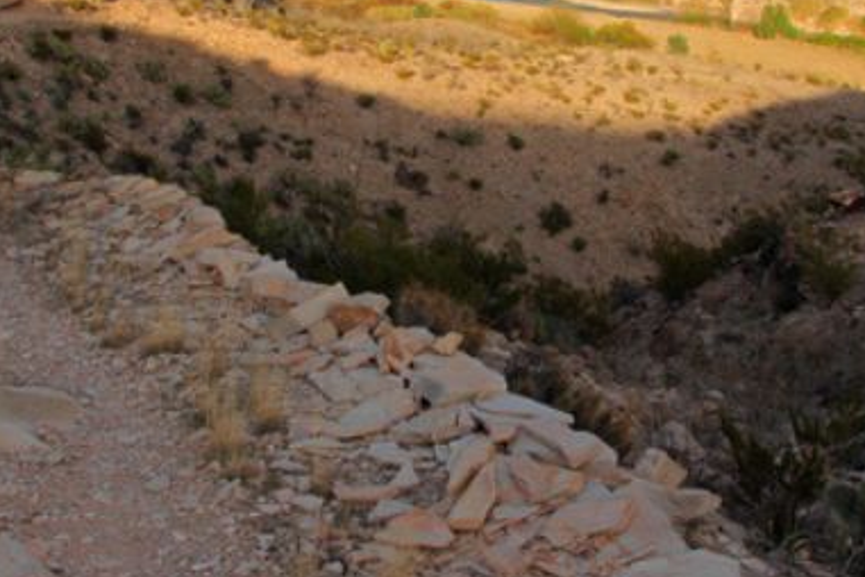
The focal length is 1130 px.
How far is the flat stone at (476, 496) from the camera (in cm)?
493.4
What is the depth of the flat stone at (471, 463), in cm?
523.0
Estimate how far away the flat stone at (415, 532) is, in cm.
488.3
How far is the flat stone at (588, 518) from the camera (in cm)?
476.2
